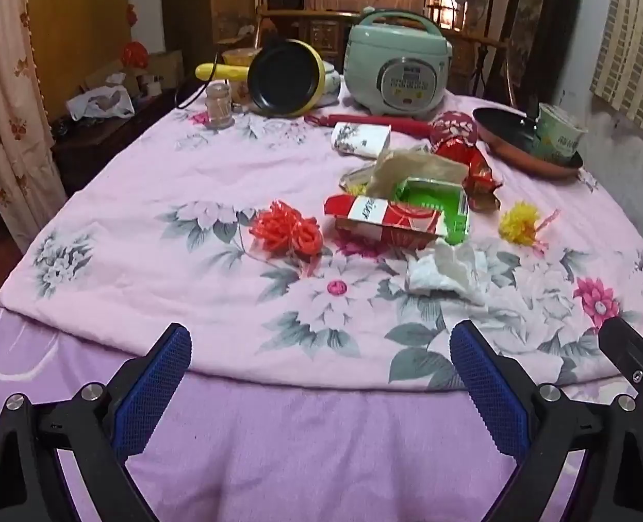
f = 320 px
Say the depth of the surface at column 359, row 346. Round it. Relative to the camera, the surface at column 359, row 346 sits at a depth of 9 in.
I'm trying to tell which is farther from the camera, the surface at column 409, row 129 or the surface at column 333, row 62. Between the surface at column 409, row 129 and the surface at column 333, row 62, the one lying at greater depth is the surface at column 333, row 62.
Measure the surface at column 333, row 62 to the surface at column 262, row 130, straight line. Round it. Straight-line distance, the surface at column 333, row 62 to the surface at column 262, row 130: 34 in.
From this vantage point, how far off is the surface at column 151, row 363? Round it. The surface at column 151, row 363 is at a depth of 3 in.
How far away from the viewer does the surface at column 252, row 65 sit? Round it. The distance from the camera to the surface at column 252, row 65 is 20 in.
